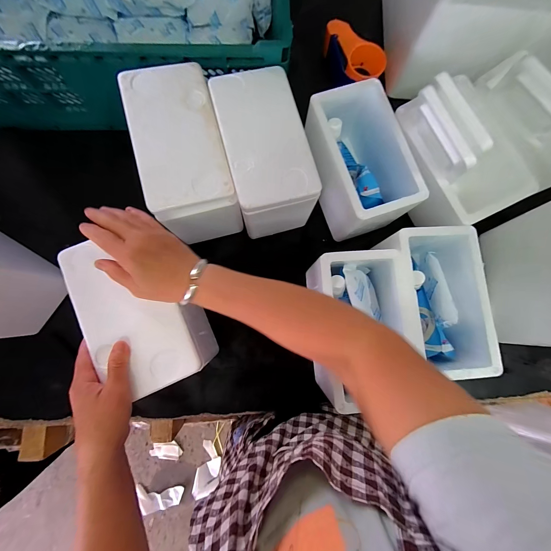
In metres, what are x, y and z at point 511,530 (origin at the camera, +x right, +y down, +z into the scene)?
(0.116, 0.126, 0.122)

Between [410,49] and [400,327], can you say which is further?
[410,49]

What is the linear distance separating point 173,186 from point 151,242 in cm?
11.1

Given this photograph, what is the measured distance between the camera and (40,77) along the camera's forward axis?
410mm

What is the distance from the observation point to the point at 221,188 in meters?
0.36

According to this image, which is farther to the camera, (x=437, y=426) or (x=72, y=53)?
(x=72, y=53)

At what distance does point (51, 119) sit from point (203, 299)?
1.765 feet

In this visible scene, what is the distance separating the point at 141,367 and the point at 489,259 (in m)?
0.63

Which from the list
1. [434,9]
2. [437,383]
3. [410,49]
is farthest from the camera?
[410,49]

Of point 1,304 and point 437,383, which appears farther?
point 1,304

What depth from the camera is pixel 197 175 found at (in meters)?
0.35

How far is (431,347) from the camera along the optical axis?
390 millimetres

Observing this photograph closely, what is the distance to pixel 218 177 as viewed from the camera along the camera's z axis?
1.174 ft

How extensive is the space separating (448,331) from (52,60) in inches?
29.97

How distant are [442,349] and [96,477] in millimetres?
470

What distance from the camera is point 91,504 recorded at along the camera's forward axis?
252mm

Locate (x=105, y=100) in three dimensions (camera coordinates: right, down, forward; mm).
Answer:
(-312, -321, 456)

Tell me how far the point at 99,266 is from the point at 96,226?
0.152ft

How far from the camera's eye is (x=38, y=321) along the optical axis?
0.43 meters

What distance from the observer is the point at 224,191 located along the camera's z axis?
1.174 ft

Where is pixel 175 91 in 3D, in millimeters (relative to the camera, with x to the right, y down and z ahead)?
(-148, -273, 368)

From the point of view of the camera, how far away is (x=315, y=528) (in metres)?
0.18

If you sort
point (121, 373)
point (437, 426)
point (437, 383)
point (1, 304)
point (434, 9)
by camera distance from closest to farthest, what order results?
1. point (437, 426)
2. point (437, 383)
3. point (121, 373)
4. point (1, 304)
5. point (434, 9)
